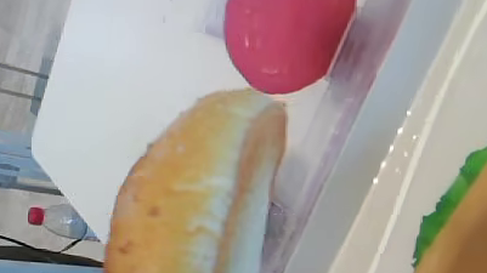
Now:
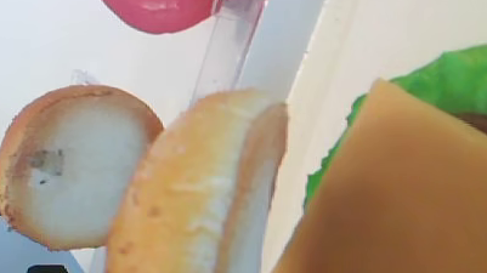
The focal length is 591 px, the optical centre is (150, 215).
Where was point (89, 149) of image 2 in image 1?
hidden
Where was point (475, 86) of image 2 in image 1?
out of view
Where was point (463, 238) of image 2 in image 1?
out of view
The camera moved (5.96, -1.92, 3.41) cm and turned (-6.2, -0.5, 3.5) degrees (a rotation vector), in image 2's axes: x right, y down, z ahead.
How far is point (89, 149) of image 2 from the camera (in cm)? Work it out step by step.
Match in image 1: hidden, so can't triangulate
Depth ≈ 30.4 cm
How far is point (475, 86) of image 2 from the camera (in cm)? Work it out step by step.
Match in image 1: out of view, so can't triangulate
Depth ≈ 17.4 cm
